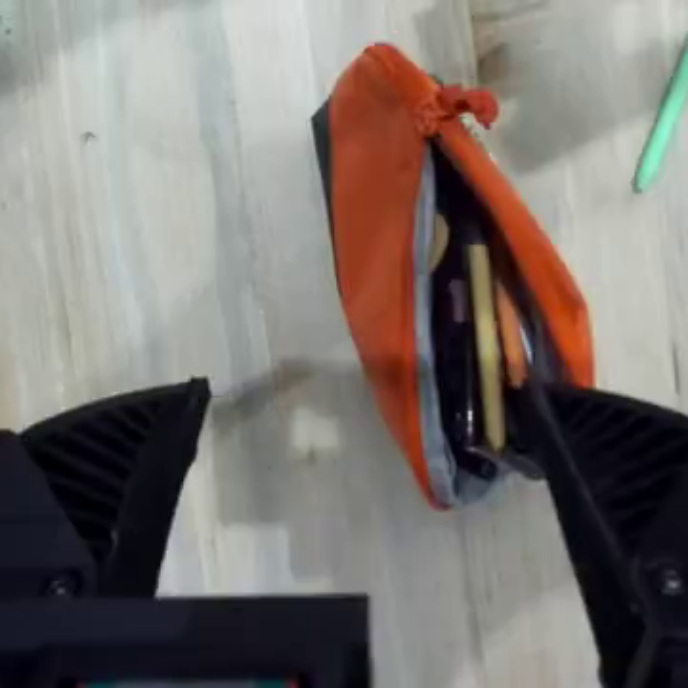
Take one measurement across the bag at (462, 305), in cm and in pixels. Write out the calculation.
Actual size ~ 22.5 cm
Edges: (363, 52), (529, 475)
Size in the image = sqrt((529 - 363)**2 + (475 - 52)**2) = 454 px
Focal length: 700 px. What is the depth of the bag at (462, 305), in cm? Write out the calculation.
Depth = focal length * actual size / size in the image = 700 * 22.5 / 454 = 34.7 cm
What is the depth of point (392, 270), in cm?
32.3
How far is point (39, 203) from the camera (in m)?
0.396
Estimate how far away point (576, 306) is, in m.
0.305
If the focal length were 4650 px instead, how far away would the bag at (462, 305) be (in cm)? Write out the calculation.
Depth = focal length * actual size / size in the image = 4650 * 22.5 / 454 = 230.5 cm
